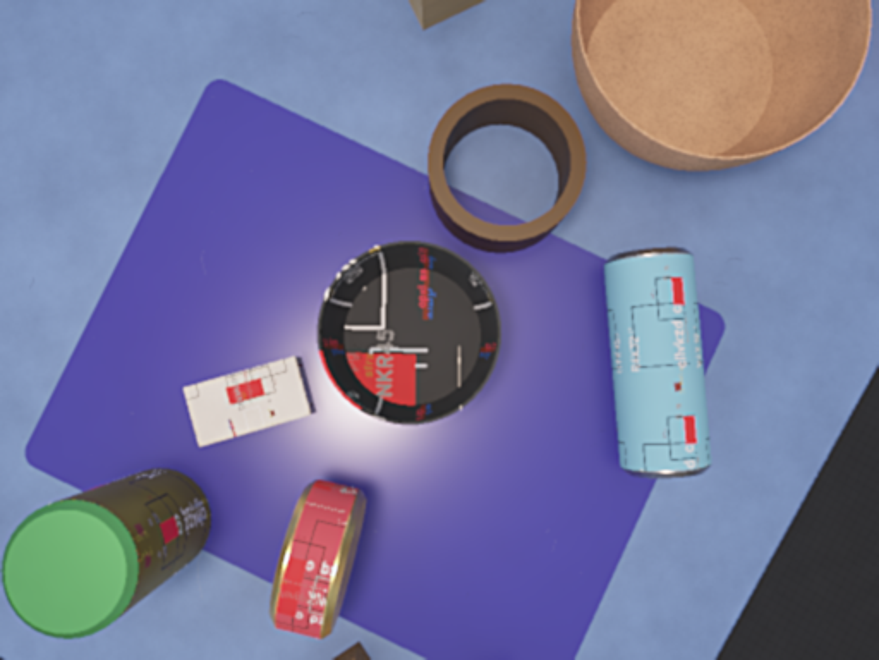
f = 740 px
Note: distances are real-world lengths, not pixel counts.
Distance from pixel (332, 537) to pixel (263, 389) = 4.2 inches
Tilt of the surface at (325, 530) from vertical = 55 deg
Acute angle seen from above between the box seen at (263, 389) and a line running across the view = 16 deg
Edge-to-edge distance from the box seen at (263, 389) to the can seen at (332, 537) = 1.5 inches
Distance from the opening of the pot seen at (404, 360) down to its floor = 2.0 inches
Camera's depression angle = 87 deg
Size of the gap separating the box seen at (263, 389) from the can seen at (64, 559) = 1.0 inches
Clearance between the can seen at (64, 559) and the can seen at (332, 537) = 2.3 inches
